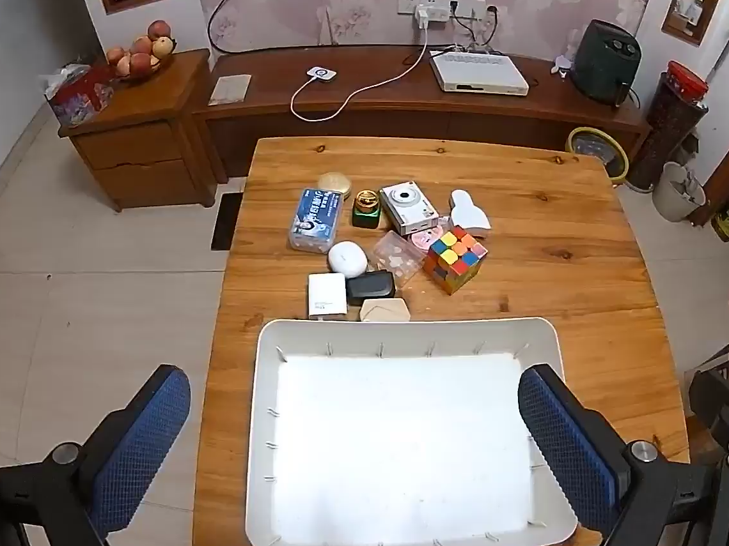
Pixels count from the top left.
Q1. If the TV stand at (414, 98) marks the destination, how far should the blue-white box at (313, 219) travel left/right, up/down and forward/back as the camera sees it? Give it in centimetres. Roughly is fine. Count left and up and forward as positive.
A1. (-25, 45, 66)

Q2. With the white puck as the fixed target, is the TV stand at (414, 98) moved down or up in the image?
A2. down

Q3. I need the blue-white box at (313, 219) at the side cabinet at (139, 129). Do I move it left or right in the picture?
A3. left

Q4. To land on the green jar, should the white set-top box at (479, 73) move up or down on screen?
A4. down

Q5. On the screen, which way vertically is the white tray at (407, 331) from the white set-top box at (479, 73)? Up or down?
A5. down

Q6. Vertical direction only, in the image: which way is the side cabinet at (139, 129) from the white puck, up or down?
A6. up

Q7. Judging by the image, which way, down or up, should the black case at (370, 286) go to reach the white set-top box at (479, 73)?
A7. up

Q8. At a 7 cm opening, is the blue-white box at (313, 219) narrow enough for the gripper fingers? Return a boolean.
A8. True

